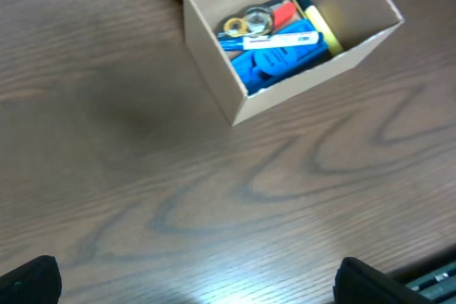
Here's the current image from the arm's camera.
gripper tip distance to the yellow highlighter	0.400m
